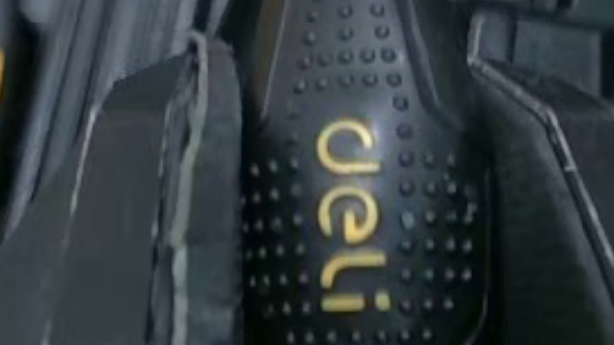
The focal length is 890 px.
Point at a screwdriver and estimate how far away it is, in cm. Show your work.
Location: (366, 154)
Edges: (248, 85), (470, 81)
Size in pixels = sqrt((470 - 248)**2 + (85 - 81)**2) = 222 px
Real size ~ 2.0 cm
Depth = focal length * real size / size in pixels = 890 * 2.0 / 222 = 8.0 cm
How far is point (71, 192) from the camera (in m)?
0.07
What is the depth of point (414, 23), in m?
0.08
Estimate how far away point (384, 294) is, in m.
0.07
